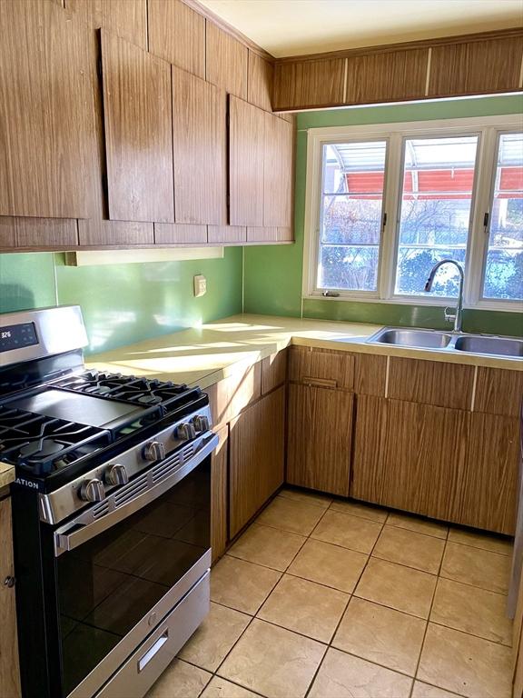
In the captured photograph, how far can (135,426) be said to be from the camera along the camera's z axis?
1.47 meters

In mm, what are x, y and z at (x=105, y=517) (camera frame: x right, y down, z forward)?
(-394, 427, 1322)

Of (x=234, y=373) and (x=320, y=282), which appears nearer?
(x=234, y=373)

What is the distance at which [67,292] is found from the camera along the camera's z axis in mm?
2023

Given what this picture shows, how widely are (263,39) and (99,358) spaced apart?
163cm

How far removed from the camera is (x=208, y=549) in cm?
192

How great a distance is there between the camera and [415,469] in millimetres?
2588

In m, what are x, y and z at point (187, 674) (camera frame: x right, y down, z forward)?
(-0.25, 1.08, 1.74)

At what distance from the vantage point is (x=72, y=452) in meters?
1.27

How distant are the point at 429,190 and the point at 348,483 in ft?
5.42

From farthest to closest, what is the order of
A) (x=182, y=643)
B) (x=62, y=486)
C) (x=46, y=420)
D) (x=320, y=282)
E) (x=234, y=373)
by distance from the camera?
(x=320, y=282), (x=234, y=373), (x=182, y=643), (x=46, y=420), (x=62, y=486)

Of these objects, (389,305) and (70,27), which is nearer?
(70,27)

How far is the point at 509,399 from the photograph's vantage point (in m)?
2.33

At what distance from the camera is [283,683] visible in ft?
5.63

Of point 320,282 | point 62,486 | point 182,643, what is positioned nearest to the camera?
point 62,486

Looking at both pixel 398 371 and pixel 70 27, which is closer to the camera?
pixel 70 27

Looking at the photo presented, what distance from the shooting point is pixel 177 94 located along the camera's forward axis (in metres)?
1.98

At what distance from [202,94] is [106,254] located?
76 centimetres

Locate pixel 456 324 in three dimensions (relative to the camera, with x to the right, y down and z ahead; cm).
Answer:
(105, -13, 282)

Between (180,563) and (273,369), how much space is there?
3.63 feet

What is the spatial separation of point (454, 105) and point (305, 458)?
2.01 m

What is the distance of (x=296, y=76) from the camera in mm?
2654

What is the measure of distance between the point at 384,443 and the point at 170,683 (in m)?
1.44
